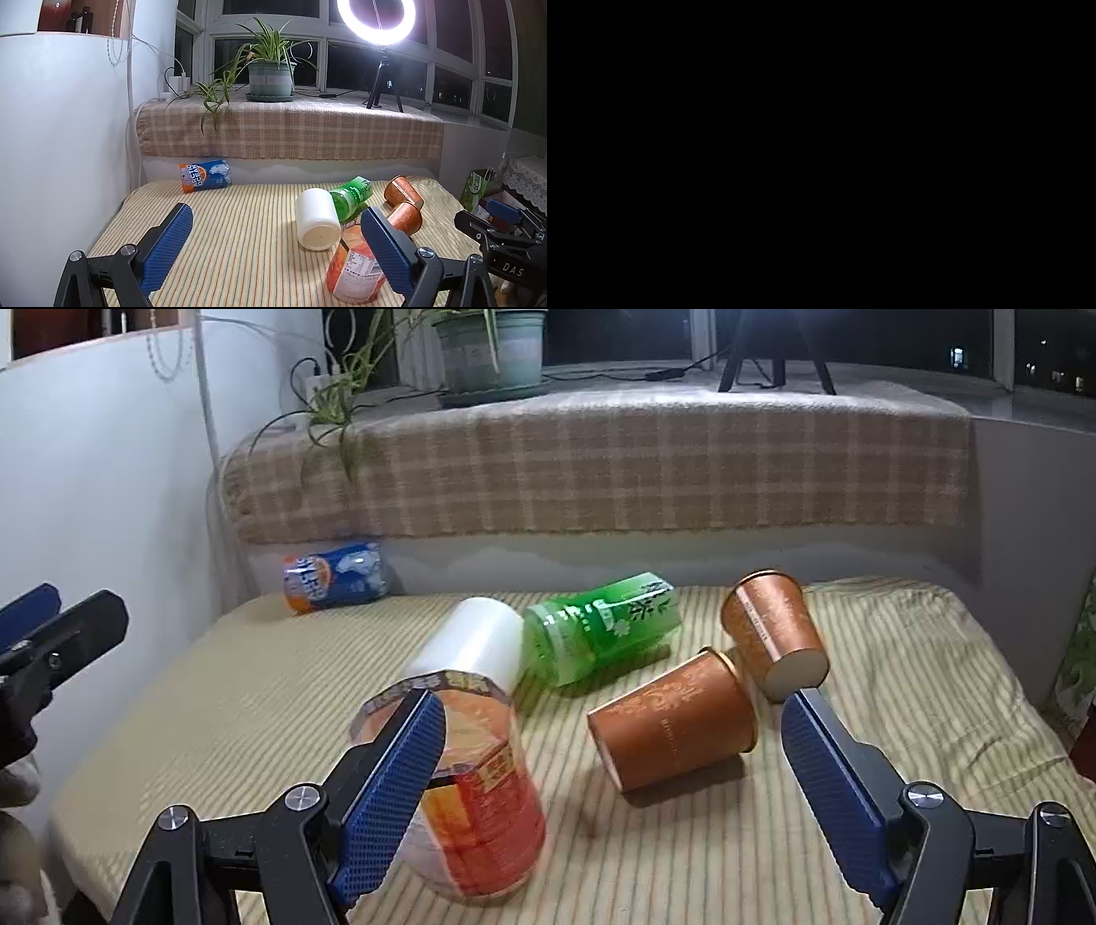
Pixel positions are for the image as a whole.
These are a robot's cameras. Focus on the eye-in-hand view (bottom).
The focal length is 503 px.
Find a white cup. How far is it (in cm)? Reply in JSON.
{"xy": [471, 637], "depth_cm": 32.5}
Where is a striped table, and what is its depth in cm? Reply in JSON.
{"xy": [706, 915], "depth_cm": 19.5}
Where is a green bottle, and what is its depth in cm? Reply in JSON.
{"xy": [604, 626], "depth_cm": 36.8}
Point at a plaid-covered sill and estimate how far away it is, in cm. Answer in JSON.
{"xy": [607, 463], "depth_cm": 48.7}
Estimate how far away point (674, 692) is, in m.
0.271
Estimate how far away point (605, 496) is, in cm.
50.0
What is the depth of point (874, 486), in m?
0.467
